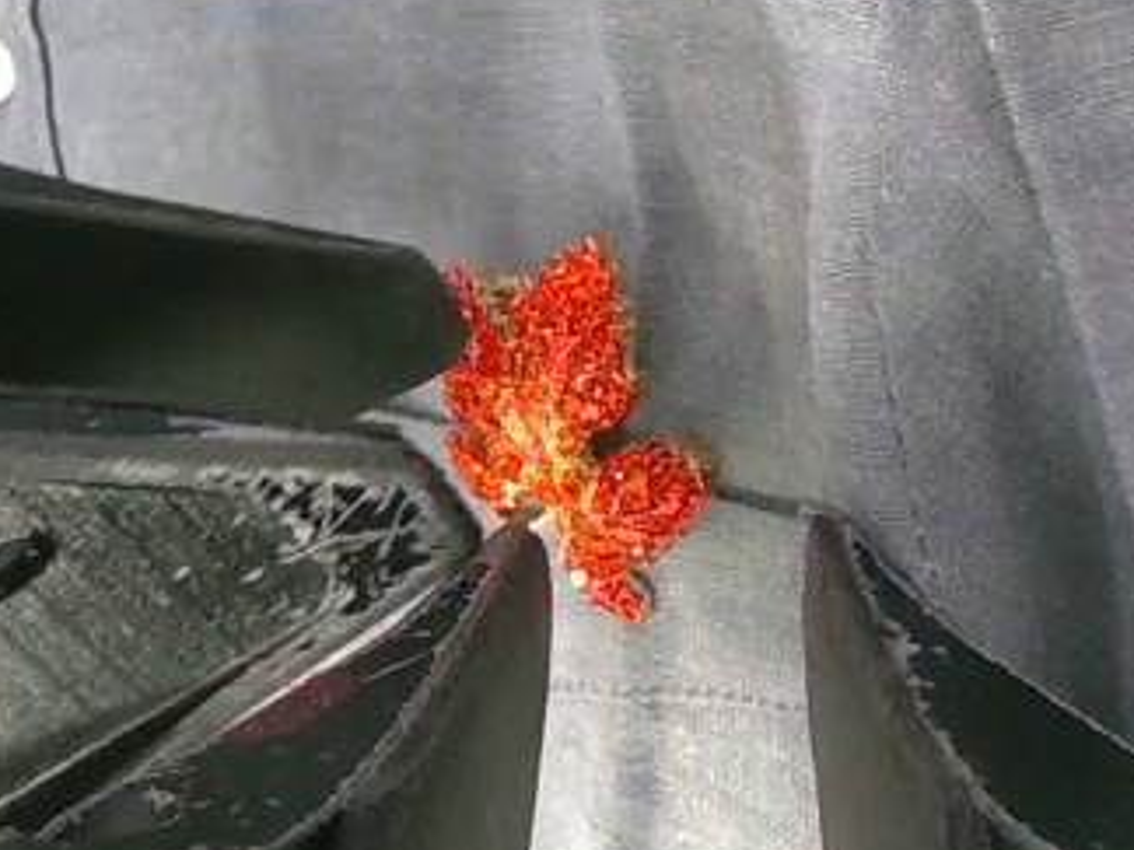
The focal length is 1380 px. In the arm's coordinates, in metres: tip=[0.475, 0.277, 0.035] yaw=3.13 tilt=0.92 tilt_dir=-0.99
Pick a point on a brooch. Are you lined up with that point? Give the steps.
Brooch: at (554, 418)
Where the gripper would land if it went straight down: (714, 526)
Offset right in the image: about -0.018 m
Offset up in the image: about 0.011 m
Image right, in the arm's axes = (cos(yaw), sin(yaw)) = (cos(3.13), sin(3.13)) = (-1.000, 0.012)
Image up, in the arm's axes = (-sin(yaw), cos(yaw)) = (-0.012, -1.000)
Move = offset right * image right + offset up * image up = -0.018 * (-1.000, 0.012) + 0.011 * (-0.012, -1.000) = (0.018, -0.011) m
Target = tip + move = (0.475, 0.277) + (0.018, -0.011) = (0.493, 0.266) m
Distance to move = sqrt(0.018^2 + (-0.011)^2) = 0.021 m
Lined up (within 0.02 m)? 0.021 >= 0.02, so no
